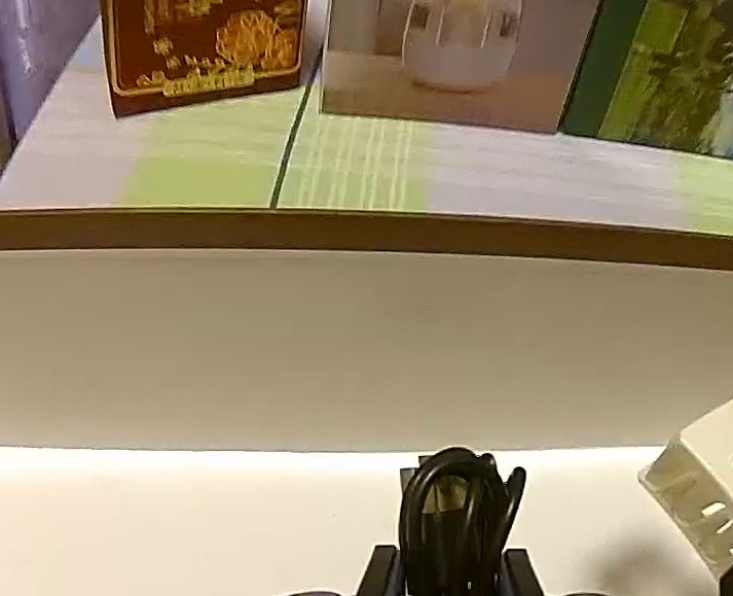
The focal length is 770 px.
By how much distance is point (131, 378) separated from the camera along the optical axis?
0.234m

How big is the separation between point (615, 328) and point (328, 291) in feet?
0.290

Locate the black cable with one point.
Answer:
[460, 550]

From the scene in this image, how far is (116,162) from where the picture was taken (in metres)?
0.376

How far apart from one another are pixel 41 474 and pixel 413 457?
139 millimetres

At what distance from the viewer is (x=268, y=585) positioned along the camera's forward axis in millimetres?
241

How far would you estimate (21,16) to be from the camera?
130.1 centimetres

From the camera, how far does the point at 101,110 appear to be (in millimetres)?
400

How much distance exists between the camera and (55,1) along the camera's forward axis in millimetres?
1300

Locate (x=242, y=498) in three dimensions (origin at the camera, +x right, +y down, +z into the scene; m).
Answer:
(-0.045, 0.069, 0.261)

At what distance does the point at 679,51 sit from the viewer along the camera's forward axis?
375 mm

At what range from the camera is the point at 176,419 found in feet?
0.829

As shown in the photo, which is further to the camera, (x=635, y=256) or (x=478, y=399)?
(x=478, y=399)

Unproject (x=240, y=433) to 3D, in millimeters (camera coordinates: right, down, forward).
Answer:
(-44, 46, 261)

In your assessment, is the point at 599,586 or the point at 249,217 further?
the point at 599,586

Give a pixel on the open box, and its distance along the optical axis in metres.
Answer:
(331, 282), 0.205 metres

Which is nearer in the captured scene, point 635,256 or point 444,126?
point 635,256

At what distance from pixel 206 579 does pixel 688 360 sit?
0.178m

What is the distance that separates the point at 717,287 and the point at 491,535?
122 millimetres
